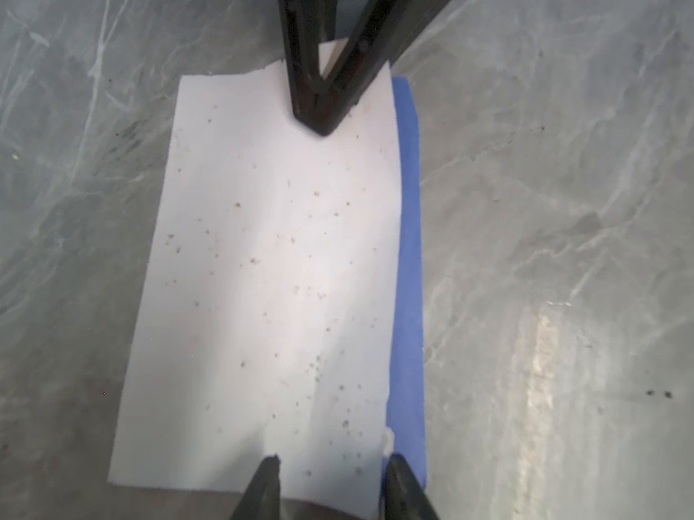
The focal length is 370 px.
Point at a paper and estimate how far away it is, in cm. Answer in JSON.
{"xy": [259, 361], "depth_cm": 11.3}
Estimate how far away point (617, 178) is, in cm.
12.0
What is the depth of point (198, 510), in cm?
10.4
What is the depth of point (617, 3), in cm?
13.6
